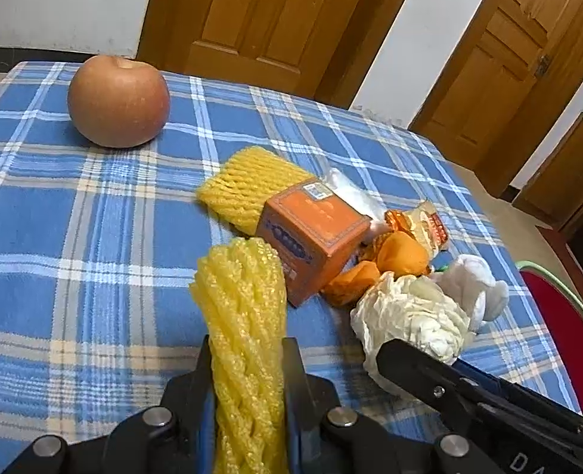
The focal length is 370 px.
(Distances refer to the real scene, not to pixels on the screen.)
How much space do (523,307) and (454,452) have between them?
319mm

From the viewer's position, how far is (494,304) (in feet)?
0.604

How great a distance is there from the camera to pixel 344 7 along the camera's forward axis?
1.466 m

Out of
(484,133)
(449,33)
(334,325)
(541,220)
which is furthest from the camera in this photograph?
(541,220)

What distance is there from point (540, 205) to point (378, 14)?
6.574 ft

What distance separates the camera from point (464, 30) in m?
1.382

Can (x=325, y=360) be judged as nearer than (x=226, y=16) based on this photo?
Yes

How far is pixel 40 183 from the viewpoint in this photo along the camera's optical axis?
19.2 cm

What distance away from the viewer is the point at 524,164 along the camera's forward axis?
2056mm

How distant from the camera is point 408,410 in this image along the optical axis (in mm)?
186

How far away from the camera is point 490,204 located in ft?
6.860

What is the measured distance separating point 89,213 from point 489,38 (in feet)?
7.189

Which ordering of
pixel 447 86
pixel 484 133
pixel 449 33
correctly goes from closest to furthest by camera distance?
1. pixel 449 33
2. pixel 447 86
3. pixel 484 133

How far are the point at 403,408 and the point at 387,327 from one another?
5.5 centimetres

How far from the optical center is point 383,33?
138.1 cm

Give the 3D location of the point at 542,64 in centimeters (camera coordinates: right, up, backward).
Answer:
(162.4, 110.0, -173.8)

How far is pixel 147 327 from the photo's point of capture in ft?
0.529

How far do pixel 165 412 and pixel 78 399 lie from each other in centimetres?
8.4

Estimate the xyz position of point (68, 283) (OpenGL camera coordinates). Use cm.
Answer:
(-11.1, -2.3, -15.8)

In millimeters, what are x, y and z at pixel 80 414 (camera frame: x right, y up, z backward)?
(-86, -73, -120)

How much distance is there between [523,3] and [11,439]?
7.956ft

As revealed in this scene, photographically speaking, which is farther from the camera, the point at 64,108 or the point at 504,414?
the point at 64,108

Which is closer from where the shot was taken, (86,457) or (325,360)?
(86,457)
